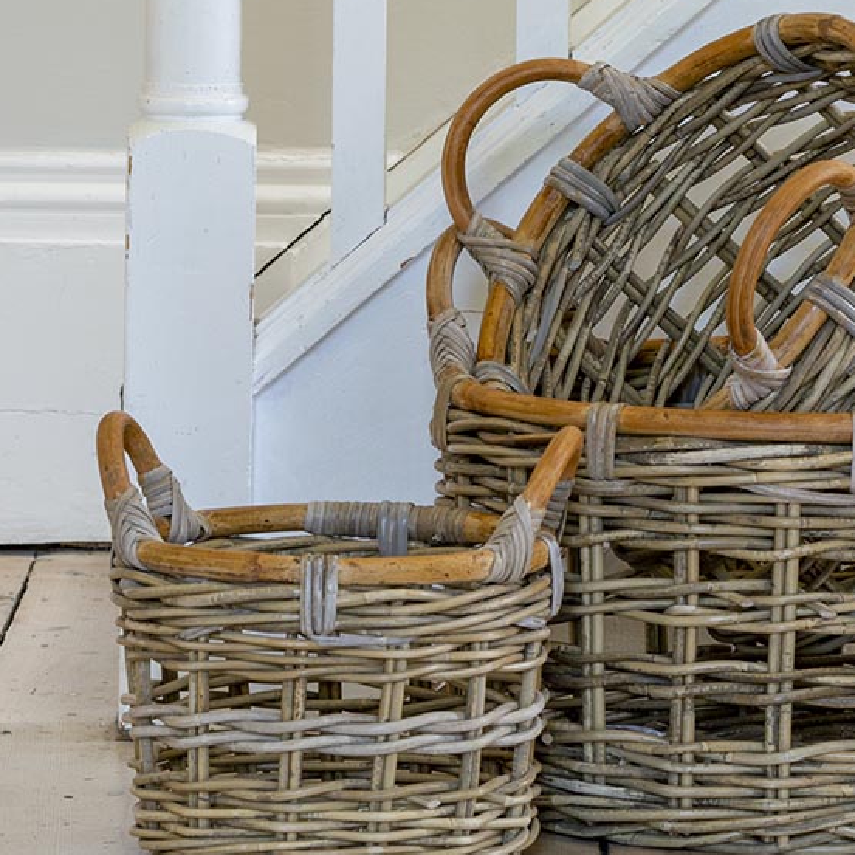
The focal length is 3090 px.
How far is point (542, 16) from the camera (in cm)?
250.0
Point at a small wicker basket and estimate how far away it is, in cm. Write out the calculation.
Pixel: (335, 677)
Endpoints: (121, 626), (539, 724)
Apparent span = sqrt((539 - 121)**2 + (724 - 626)**2) = 429 px
Real span ~ 29.5 cm
Distance from the camera = focal length * real span / apparent span = 3090 * 29.5 / 429 = 212.5 cm
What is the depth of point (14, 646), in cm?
273.4
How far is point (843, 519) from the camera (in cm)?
214.6
